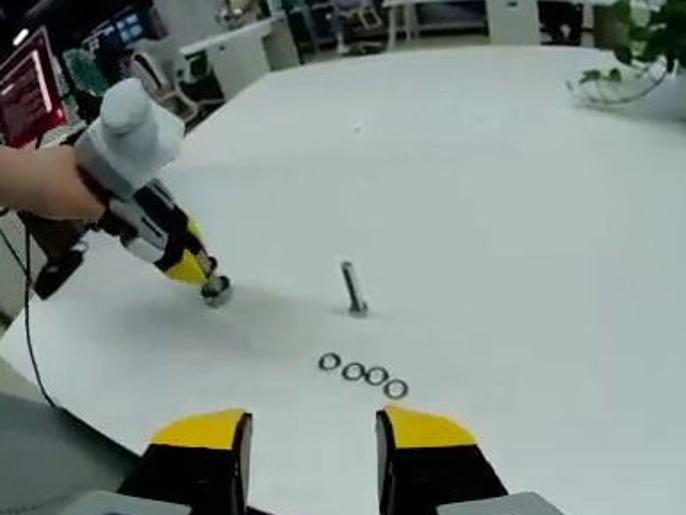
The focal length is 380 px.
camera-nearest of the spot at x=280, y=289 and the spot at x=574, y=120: the spot at x=280, y=289
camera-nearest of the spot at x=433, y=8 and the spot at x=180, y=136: the spot at x=180, y=136
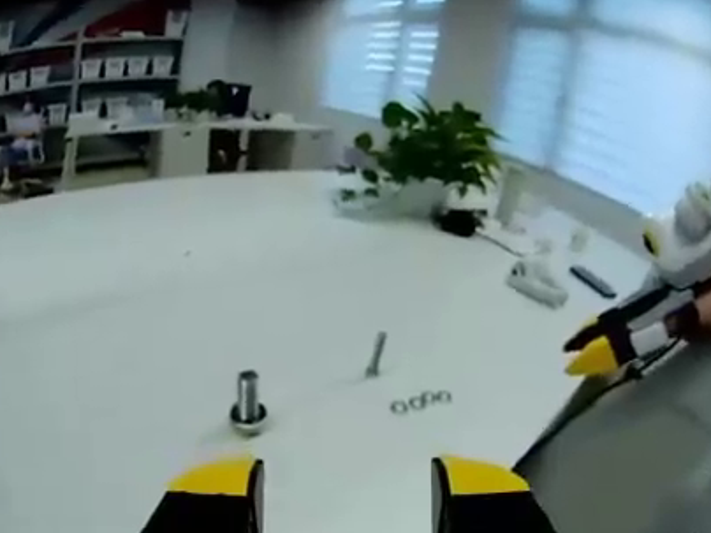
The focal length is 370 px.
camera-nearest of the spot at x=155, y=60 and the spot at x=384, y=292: the spot at x=384, y=292
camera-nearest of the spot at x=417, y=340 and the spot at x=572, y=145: the spot at x=417, y=340
